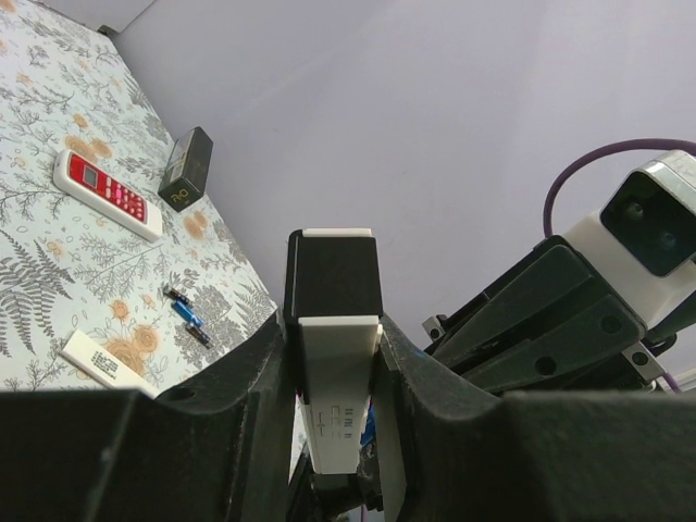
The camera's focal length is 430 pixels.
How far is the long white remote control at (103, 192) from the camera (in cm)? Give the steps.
Actual size ≈ 13.4 cm
Edges: (54, 162), (162, 228)
Size in the image = √((162 - 54)² + (228 - 162)²) = 127 px
Depth = focal length × actual size / size in the image = 430 × 13.4 / 127 = 45.4 cm
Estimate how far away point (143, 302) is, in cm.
45.4
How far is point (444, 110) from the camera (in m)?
0.70
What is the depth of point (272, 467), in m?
0.09
